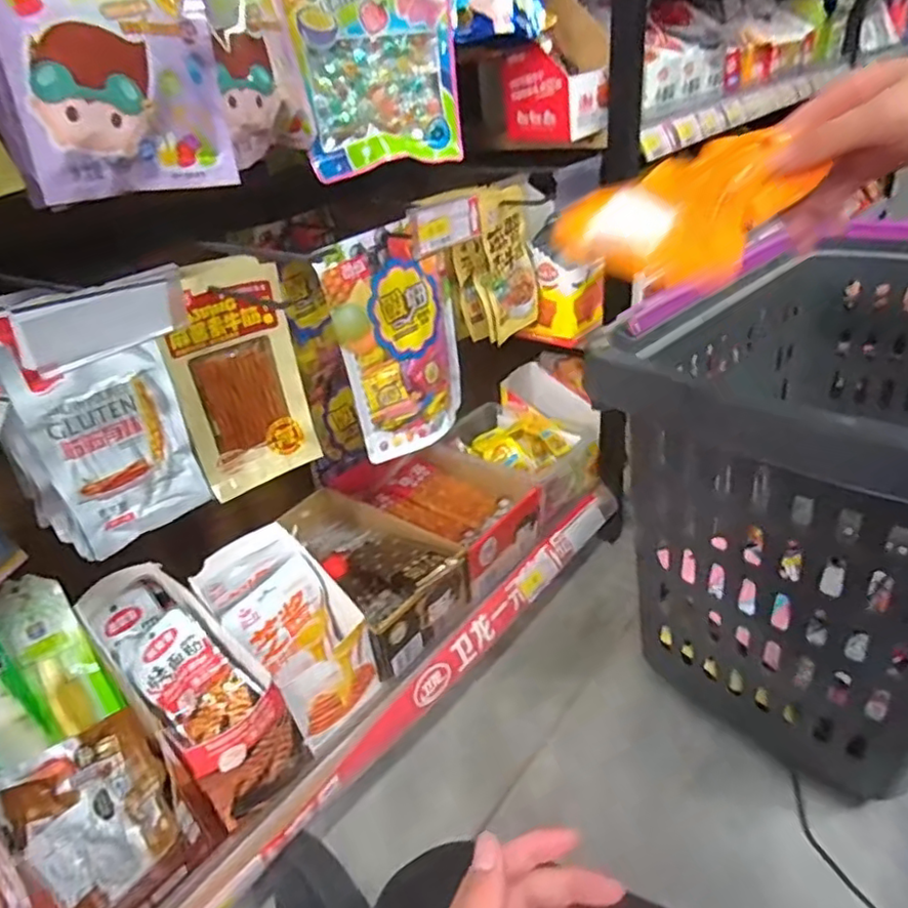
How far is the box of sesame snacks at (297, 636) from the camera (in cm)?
66.4
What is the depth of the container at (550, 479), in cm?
97.4
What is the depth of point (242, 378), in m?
0.597
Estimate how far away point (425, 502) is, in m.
0.853
